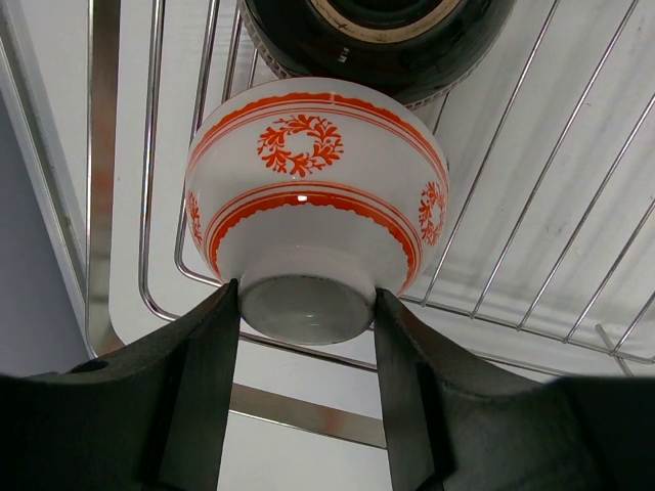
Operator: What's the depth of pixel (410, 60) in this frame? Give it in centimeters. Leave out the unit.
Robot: 13.0
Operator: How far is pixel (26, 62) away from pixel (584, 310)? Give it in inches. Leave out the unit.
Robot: 14.1
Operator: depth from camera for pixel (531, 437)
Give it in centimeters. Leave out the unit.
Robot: 4.3
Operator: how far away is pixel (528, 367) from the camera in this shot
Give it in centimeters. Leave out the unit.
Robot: 27.8
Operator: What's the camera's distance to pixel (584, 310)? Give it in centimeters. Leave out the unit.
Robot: 25.3
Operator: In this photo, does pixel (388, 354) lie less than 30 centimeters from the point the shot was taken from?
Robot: yes
